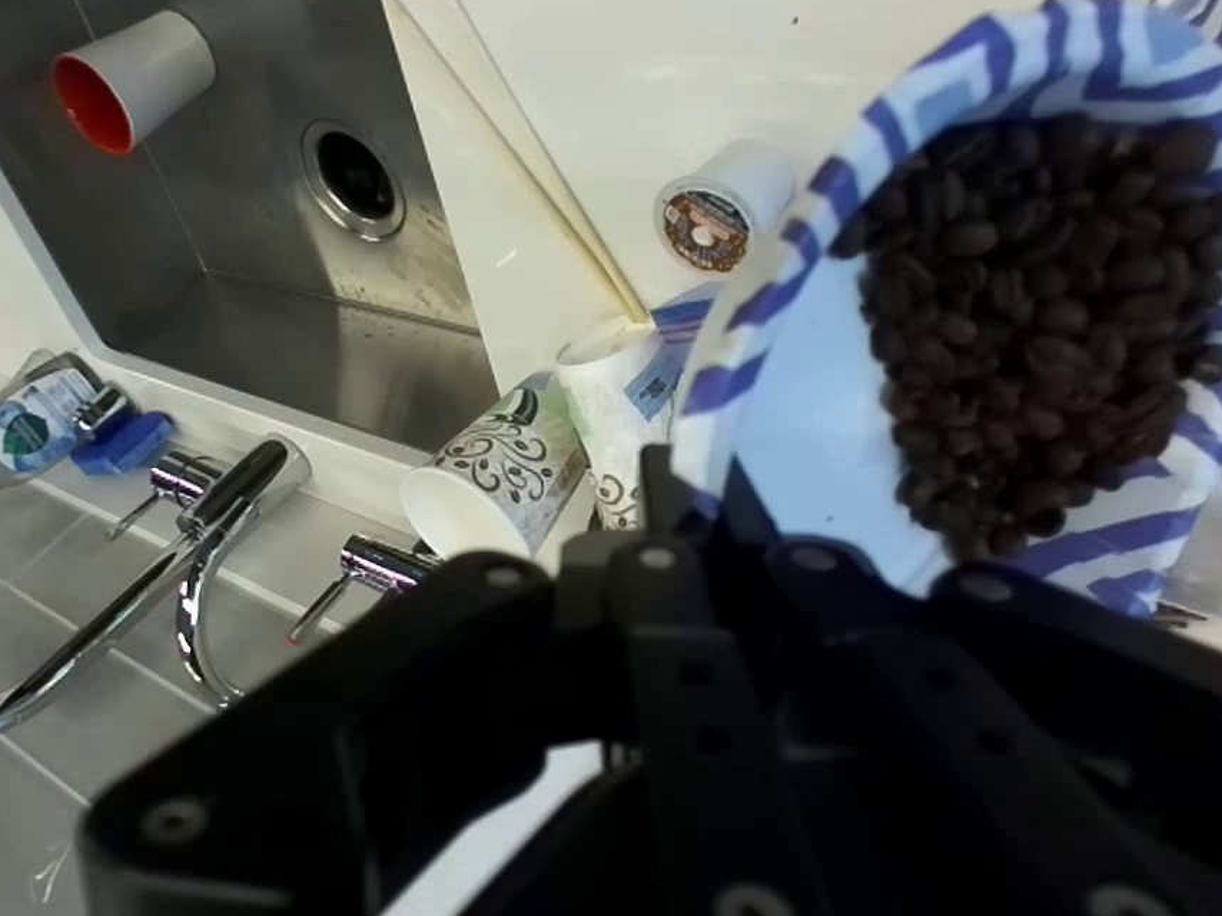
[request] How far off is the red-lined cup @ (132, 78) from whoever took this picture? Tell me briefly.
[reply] Estimated at 86.7 cm.
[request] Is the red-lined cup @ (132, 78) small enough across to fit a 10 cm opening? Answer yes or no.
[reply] yes
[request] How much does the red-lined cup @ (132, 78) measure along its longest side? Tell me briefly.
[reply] Around 13.2 cm long.
